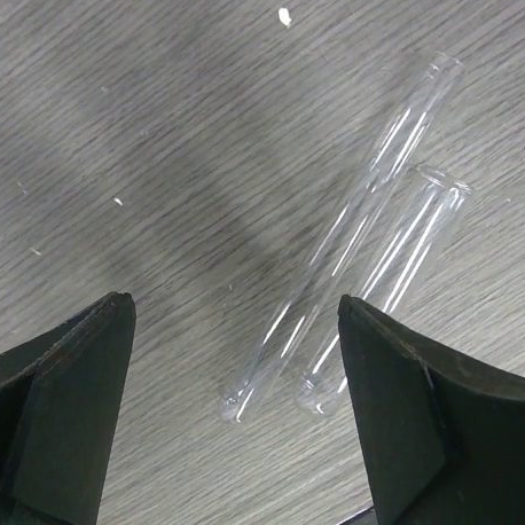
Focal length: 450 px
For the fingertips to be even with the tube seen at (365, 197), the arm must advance 35 mm.
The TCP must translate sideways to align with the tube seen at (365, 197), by 46 mm right.
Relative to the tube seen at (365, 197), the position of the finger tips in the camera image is lower.
